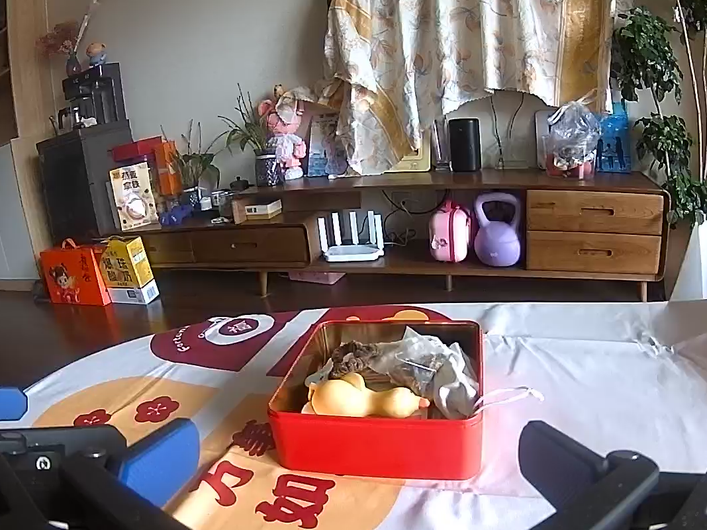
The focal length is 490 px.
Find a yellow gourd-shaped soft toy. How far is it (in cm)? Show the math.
Position in the image: (344, 396)
Edges: (309, 393), (419, 396)
Size in pixels = √((419 − 309)² + (396 − 393)²) = 110 px
Actual size ≈ 9.9 cm
Depth = focal length × actual size / size in pixels = 490 × 9.9 / 110 = 44.1 cm
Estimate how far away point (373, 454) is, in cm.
38.2
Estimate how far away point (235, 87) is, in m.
2.041
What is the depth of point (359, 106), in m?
1.767
